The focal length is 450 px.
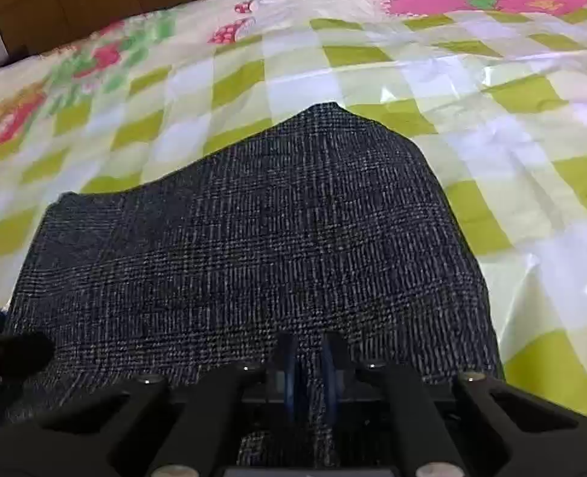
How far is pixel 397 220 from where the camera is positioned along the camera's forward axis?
18.4 centimetres

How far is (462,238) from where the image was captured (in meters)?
0.17

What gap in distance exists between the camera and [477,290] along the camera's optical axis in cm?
15.2

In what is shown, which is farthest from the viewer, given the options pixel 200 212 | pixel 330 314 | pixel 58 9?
pixel 58 9

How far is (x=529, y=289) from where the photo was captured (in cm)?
17.6

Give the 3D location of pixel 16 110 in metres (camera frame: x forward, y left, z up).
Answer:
(0.644, 0.480, 0.221)

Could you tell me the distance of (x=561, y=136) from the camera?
246mm

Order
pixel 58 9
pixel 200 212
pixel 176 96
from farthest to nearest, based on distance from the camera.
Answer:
1. pixel 58 9
2. pixel 176 96
3. pixel 200 212

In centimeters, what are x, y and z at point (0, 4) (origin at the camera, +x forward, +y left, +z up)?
(172.2, 152.5, 120.8)

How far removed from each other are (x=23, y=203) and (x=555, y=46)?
52.4cm

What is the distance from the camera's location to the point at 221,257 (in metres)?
0.19

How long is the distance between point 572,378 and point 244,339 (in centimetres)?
12.5

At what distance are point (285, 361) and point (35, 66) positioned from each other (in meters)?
1.17

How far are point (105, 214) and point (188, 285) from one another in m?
0.08

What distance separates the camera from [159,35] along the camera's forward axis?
2.279ft

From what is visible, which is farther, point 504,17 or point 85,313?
point 504,17

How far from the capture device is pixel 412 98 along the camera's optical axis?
1.026 ft

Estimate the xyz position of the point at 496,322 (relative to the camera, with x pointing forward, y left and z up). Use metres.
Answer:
(0.168, -0.083, -0.034)

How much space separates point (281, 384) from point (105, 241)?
150 millimetres

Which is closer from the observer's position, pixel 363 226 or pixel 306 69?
pixel 363 226

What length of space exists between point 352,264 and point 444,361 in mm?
57

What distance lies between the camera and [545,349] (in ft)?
0.49

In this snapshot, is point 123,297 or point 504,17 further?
point 504,17
